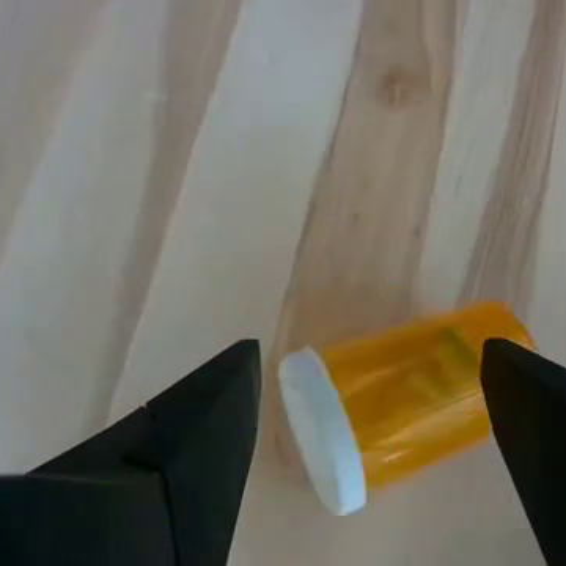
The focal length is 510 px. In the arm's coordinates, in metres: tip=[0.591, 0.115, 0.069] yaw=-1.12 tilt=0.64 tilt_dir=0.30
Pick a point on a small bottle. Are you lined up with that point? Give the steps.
Small bottle: at (381, 392)
Spot straight below the gripper: (364, 375)
Error right in the picture ≈ 0.005 m
Error up in the picture ≈ -0.004 m
Picture right, in the arm's axes = (cos(yaw), sin(yaw)) = (cos(-1.12), sin(-1.12)) = (0.436, -0.900)
Picture up, in the arm's axes = (-sin(yaw), cos(yaw)) = (0.900, 0.436)
Move = error right * picture right + error up * picture up = 0.005 * (0.436, -0.900) + (-0.004) * (0.900, 0.436) = (-0.001, -0.006) m
Goal = tip + move = (0.591, 0.115) + (-0.001, -0.006) = (0.590, 0.109) m
Distance to move = sqrt((-0.001)^2 + (-0.006)^2) = 0.006 m
Lined up (within 0.02 m)? 0.006 < 0.02, so yes
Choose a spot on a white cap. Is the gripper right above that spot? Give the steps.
White cap: at (312, 400)
Spot straight below the gripper: (364, 375)
Error right in the picture ≈ -0.013 m
Error up in the picture ≈ -0.006 m
Picture right, in the arm's axes = (cos(yaw), sin(yaw)) = (cos(-1.12), sin(-1.12)) = (0.436, -0.900)
Picture up, in the arm's axes = (-sin(yaw), cos(yaw)) = (0.900, 0.436)
Move = error right * picture right + error up * picture up = -0.013 * (0.436, -0.900) + (-0.006) * (0.900, 0.436) = (-0.011, 0.009) m
Goal = tip + move = (0.591, 0.115) + (-0.011, 0.009) = (0.580, 0.124) m
Distance to move = sqrt((-0.011)^2 + 0.009^2) = 0.014 m
Lined up (within 0.02 m)? 0.014 < 0.02, so yes
